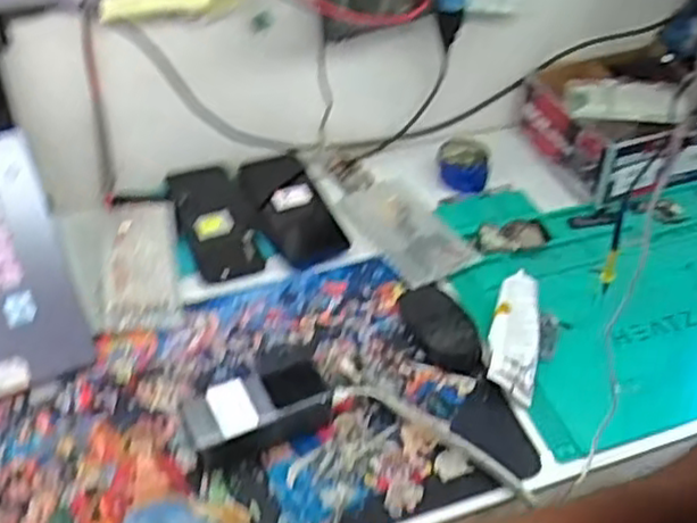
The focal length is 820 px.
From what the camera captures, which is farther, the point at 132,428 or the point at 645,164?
the point at 645,164

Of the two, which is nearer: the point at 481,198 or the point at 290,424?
the point at 290,424

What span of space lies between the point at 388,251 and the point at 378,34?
236 mm

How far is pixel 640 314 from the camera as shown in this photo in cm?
89.4

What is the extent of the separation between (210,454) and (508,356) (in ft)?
0.99

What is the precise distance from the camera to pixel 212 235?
2.954ft

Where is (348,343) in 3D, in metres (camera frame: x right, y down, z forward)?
(0.000, 0.082, 0.817)

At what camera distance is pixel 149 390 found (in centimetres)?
78.3

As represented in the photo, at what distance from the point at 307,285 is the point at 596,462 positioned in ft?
1.13

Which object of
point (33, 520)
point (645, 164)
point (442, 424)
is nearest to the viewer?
point (33, 520)

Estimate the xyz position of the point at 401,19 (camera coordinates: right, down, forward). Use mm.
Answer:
(57, -258, 878)

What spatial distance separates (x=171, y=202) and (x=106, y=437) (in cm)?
29.3

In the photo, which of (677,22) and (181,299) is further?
(677,22)

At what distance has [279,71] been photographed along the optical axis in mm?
849

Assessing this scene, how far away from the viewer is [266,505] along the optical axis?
715 mm

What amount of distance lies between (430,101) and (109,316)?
47.5 cm

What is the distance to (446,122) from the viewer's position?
1080 millimetres

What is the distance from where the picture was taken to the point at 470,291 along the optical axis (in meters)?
0.90

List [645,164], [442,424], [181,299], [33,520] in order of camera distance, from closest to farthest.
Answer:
[33,520] < [442,424] < [181,299] < [645,164]

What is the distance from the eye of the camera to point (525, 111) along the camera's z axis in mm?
1072

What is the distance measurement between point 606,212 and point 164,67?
55.9 cm

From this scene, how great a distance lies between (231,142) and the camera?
0.91 metres

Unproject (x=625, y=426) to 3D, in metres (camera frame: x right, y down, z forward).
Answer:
(0.271, 0.162, 0.802)
